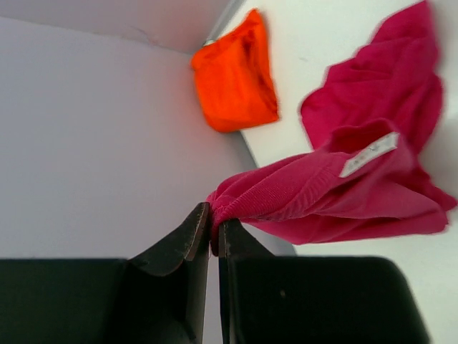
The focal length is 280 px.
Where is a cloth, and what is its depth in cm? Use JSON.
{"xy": [234, 85], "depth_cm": 53.9}
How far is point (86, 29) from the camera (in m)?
0.514
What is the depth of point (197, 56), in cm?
63.0
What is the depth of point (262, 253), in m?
0.082
